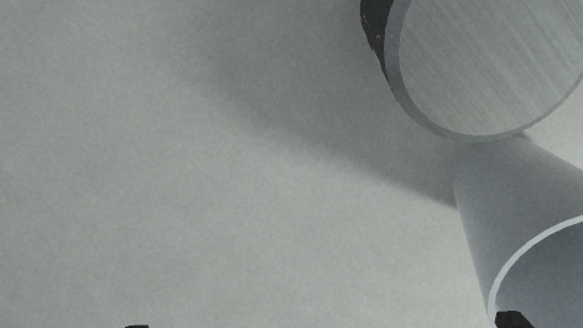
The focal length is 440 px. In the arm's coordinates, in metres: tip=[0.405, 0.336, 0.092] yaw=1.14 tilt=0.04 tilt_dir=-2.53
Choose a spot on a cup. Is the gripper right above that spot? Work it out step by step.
Cup: at (560, 269)
Where the gripper would land: (325, 125)
Offset right in the image ≈ 0.133 m
Offset up in the image ≈ -0.067 m
Image right, in the arm's axes = (cos(yaw), sin(yaw)) = (cos(1.14), sin(1.14)) = (0.418, 0.909)
Image up, in the arm's axes = (-sin(yaw), cos(yaw)) = (-0.909, 0.418)
Move = offset right × image right + offset up × image up = 0.133 × (0.418, 0.909) + (-0.067) × (-0.909, 0.418) = (0.116, 0.093) m
Goal = tip + move = (0.405, 0.336) + (0.116, 0.093) = (0.521, 0.429) m
Distance to move = √(0.116² + 0.093²) = 0.149 m
Lined up (within 0.02 m)? 0.149 ≥ 0.02, so no
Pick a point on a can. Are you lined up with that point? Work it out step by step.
Can: at (483, 43)
Where the gripper would land: (325, 125)
Offset right in the image ≈ 0.050 m
Offset up in the image ≈ 0.067 m
Image right, in the arm's axes = (cos(yaw), sin(yaw)) = (cos(1.14), sin(1.14)) = (0.418, 0.909)
Image up, in the arm's axes = (-sin(yaw), cos(yaw)) = (-0.909, 0.418)
Move = offset right × image right + offset up × image up = 0.050 × (0.418, 0.909) + 0.067 × (-0.909, 0.418) = (-0.040, 0.073) m
Goal = tip + move = (0.405, 0.336) + (-0.040, 0.073) = (0.365, 0.409) m
Distance to move = √((-0.040)² + 0.073²) = 0.083 m
Lined up (within 0.02 m)? 0.083 ≥ 0.02, so no
